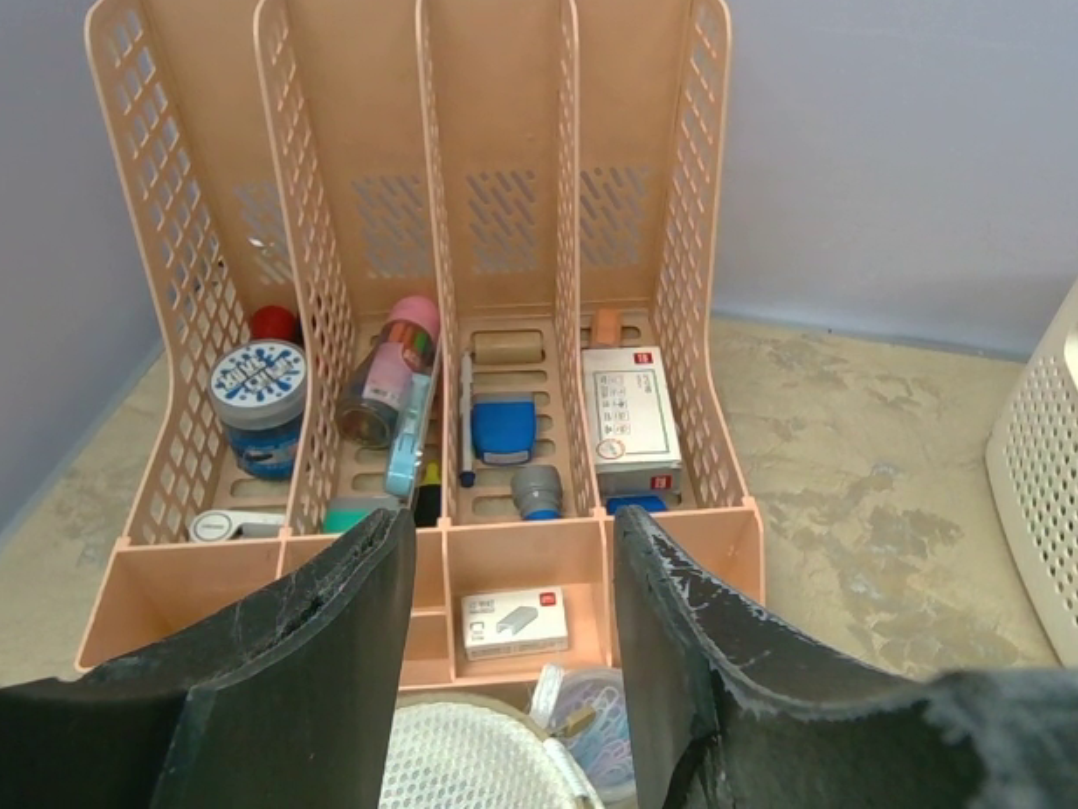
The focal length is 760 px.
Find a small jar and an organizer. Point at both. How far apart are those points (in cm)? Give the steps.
Small jar: pixel (259, 376), depth ≈ 47.0 cm
Organizer: pixel (434, 135), depth ≈ 42.8 cm
Difference across the image ≈ 17.9 cm
Depth difference = 47.0 − 42.8 = 4.2 cm
Distance = √(difference across the image² + depth difference²) = √(17.9² + 4.2²) = 18.4 cm
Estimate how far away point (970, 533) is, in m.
0.491
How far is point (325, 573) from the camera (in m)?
0.103
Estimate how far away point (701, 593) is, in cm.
9.7
